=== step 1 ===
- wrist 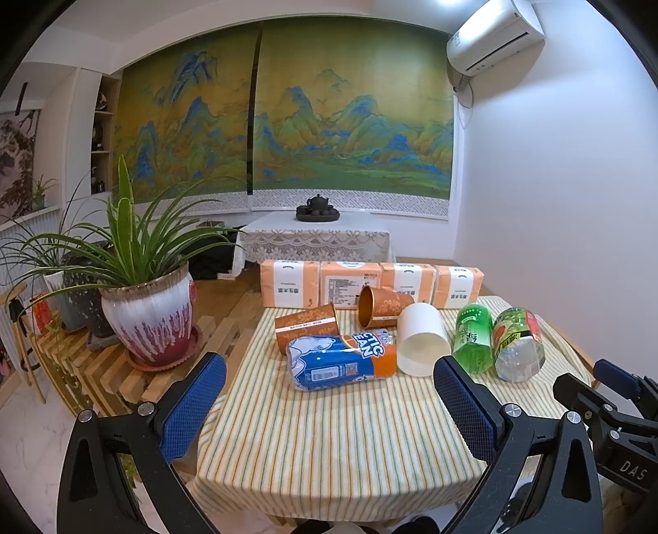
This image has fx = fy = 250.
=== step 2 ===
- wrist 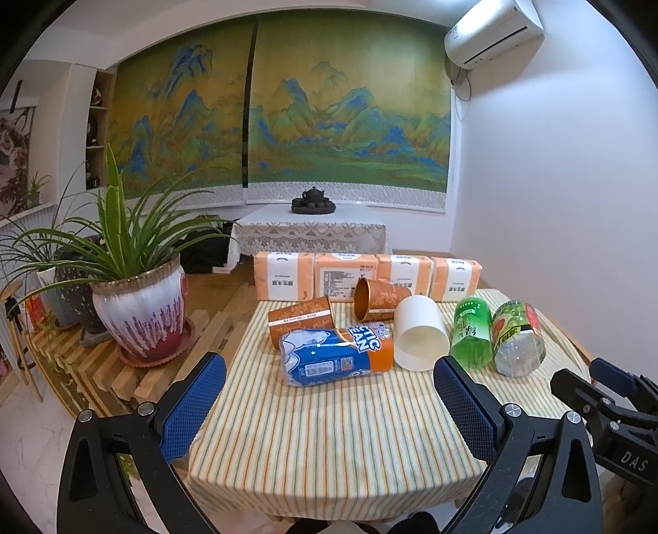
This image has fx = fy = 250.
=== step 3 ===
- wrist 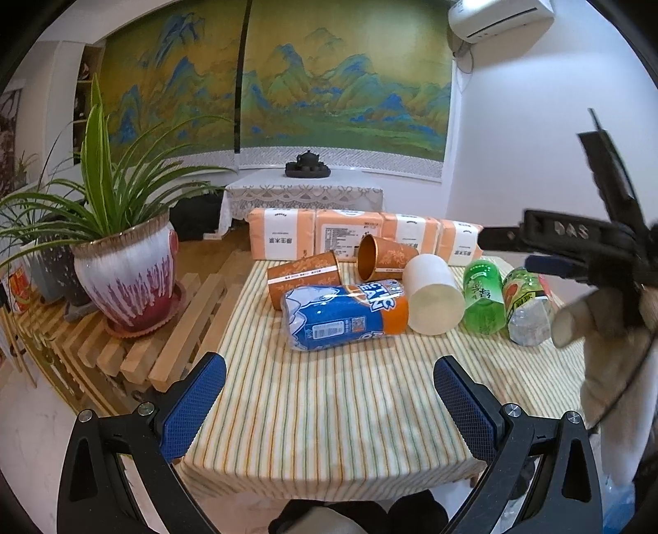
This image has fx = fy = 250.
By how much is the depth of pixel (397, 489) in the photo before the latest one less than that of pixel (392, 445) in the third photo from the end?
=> 5.6 centimetres
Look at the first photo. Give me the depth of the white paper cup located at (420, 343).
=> 29.9 centimetres
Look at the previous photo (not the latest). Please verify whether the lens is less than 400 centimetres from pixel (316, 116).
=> yep
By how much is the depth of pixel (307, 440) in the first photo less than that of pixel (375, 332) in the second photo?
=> 6.2 centimetres
